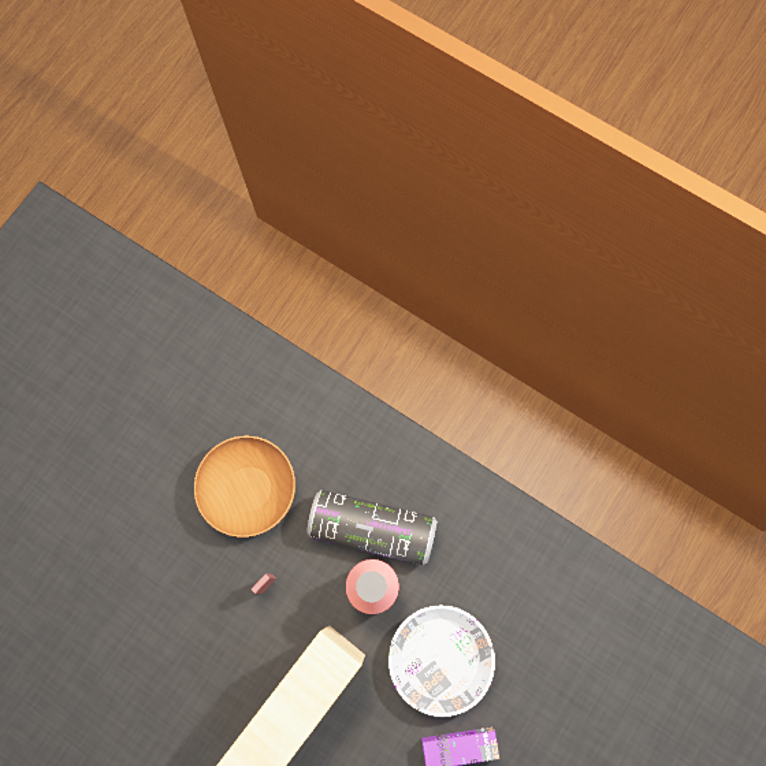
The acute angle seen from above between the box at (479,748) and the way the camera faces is 83 deg.
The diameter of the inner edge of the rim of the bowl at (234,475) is 11cm.
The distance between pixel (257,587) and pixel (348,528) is 11cm.
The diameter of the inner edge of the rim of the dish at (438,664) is 10cm.
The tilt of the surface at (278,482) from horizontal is 28 deg.
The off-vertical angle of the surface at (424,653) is 90 deg.
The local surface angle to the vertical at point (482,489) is 90 deg.
